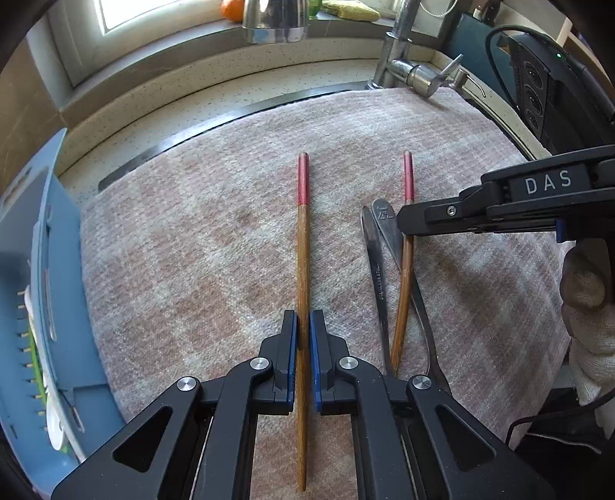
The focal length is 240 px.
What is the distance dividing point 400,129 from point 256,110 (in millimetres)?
161

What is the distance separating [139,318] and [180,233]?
0.061m

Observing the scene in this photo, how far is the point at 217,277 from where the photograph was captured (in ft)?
0.427

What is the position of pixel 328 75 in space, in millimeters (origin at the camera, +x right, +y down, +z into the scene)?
(38, -281, 290)

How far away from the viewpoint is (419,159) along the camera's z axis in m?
0.178

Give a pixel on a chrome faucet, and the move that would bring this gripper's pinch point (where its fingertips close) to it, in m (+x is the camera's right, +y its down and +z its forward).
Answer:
(411, 65), offset (0.139, -0.279, 0.077)

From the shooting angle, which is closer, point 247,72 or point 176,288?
point 176,288

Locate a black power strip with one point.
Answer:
[538, 93]

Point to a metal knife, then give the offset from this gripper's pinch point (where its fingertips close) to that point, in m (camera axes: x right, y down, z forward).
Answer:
(374, 261), offset (0.043, -0.031, 0.010)

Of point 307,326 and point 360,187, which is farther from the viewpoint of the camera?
point 360,187

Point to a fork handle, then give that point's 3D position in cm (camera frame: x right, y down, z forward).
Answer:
[388,226], at (5.6, -1.9, 15.1)

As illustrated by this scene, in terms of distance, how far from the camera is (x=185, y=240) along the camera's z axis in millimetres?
137

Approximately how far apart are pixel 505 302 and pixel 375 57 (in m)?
0.489

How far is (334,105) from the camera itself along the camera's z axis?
0.198m

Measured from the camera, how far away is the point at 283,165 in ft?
0.538

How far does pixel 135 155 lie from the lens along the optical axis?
0.206 meters

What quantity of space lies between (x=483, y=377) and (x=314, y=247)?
0.153 meters

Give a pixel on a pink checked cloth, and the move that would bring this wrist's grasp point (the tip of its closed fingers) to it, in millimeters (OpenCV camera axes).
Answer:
(191, 238), offset (-71, -46, 7)

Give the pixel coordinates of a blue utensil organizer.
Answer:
(41, 308)

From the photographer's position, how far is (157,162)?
0.158 meters

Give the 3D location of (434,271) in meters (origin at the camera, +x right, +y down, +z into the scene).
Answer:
(0.087, 0.011, 0.141)

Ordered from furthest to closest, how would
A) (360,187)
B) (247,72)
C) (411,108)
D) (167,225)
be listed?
1. (247,72)
2. (411,108)
3. (360,187)
4. (167,225)

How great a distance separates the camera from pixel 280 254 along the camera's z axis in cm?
13.9
